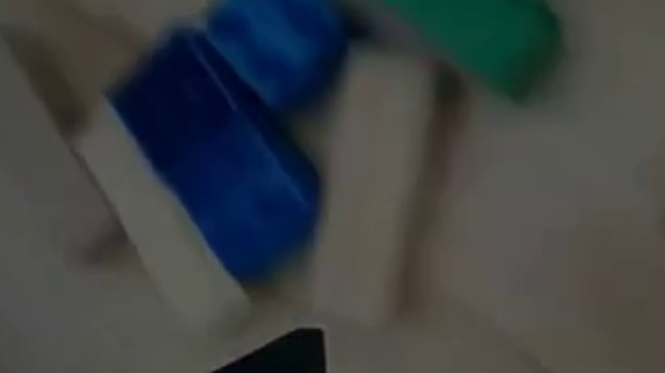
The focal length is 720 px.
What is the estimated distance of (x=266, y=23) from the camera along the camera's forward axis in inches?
7.98

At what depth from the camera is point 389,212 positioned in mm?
192

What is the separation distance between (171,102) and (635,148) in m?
0.13

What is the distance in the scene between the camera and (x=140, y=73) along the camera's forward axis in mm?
218

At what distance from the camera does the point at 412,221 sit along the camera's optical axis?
0.20 metres

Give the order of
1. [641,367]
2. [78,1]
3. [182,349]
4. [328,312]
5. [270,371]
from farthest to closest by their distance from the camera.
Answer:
1. [78,1]
2. [182,349]
3. [328,312]
4. [641,367]
5. [270,371]

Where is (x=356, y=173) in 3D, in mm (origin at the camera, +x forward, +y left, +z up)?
(196, -7, 3)

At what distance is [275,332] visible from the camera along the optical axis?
222 mm

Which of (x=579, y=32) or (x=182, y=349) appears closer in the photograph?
(x=579, y=32)

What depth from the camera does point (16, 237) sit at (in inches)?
10.59

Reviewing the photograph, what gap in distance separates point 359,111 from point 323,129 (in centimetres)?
1.9

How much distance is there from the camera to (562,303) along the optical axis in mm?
185

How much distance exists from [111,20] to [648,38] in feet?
0.55

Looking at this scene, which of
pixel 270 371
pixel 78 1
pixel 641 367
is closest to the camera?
pixel 270 371

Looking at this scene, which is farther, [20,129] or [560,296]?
[20,129]

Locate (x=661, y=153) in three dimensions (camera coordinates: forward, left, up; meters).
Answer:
(0.174, -0.084, 0.009)

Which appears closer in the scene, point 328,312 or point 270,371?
point 270,371

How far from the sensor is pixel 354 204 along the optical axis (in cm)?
19.6

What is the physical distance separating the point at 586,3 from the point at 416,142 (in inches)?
2.29

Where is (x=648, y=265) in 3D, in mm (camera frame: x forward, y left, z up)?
(175, -82, -20)

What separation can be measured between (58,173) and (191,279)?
0.06 m

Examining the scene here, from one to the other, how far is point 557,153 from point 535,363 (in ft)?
0.19

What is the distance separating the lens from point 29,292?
266 mm
